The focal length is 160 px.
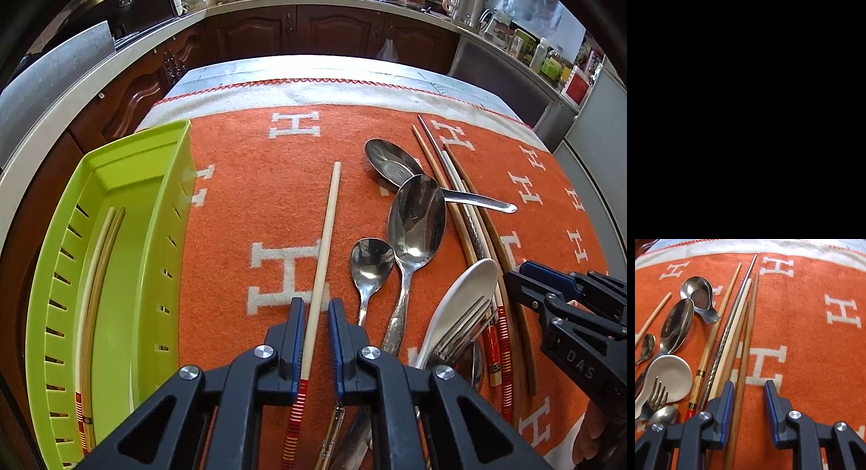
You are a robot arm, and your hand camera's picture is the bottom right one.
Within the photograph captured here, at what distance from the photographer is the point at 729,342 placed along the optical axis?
0.146m

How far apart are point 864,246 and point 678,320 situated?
43.7 cm

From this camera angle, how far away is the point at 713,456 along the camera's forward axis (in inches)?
4.27

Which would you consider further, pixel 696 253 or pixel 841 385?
pixel 696 253

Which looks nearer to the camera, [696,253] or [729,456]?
[729,456]

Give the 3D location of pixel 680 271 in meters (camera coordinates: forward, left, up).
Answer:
(0.213, 0.117, 0.136)

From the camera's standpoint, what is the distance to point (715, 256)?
0.220m

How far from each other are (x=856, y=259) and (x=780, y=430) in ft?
1.028

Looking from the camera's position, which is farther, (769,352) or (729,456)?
(769,352)

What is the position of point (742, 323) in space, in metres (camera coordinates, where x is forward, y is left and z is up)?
(0.156, 0.008, 0.031)

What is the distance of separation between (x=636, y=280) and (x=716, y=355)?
0.866 ft

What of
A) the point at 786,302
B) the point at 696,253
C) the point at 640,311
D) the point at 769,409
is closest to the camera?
the point at 769,409

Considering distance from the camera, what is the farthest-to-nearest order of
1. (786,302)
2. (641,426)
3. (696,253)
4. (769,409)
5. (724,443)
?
(696,253), (786,302), (641,426), (769,409), (724,443)

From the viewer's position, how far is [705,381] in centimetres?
13.5

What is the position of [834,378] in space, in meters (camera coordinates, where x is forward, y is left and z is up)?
(0.127, -0.077, -0.023)

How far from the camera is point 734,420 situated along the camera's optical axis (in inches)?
4.63

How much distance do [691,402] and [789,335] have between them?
11.0cm

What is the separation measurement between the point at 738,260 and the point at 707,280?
0.060 m

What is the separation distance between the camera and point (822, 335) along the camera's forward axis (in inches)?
5.72

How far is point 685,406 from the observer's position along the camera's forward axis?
126 mm

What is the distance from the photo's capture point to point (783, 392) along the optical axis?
0.127 m

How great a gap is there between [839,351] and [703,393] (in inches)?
5.26

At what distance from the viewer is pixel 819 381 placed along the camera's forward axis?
0.128 metres
